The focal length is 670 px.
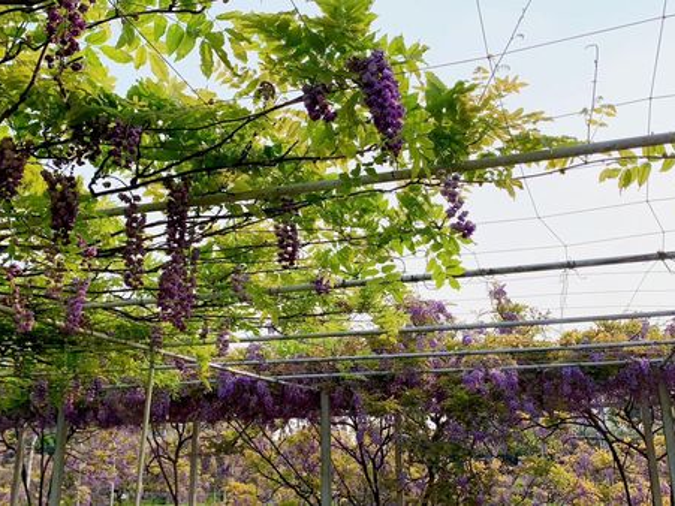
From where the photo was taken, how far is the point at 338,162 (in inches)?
104

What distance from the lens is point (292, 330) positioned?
574cm

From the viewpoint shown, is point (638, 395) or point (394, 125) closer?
point (394, 125)

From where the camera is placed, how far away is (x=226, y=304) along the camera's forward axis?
456 centimetres

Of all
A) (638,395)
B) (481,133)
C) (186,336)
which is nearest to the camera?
(481,133)

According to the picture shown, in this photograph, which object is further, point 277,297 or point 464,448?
point 464,448

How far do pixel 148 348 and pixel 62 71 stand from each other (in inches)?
163

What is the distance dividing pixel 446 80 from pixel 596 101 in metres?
0.51

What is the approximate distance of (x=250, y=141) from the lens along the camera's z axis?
237 cm

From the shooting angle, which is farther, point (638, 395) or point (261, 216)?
point (638, 395)

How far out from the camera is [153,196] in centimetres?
300

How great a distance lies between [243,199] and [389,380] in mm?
6369

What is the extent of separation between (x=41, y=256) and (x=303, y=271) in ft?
5.18

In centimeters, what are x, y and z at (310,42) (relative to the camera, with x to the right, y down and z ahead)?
(-7, -56, 178)

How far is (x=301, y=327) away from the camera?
5615mm

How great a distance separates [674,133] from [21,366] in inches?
260

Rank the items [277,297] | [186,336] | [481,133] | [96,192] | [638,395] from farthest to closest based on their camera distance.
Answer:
[638,395] > [186,336] > [277,297] > [96,192] > [481,133]

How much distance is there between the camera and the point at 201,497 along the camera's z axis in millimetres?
23883

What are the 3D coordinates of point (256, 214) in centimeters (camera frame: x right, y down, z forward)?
(-33, -16, 273)

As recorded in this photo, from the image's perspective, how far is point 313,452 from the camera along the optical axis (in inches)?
418

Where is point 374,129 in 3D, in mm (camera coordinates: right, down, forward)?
(118, -389, 2096)

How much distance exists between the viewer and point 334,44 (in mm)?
1787

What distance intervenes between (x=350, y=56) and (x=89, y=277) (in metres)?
3.06
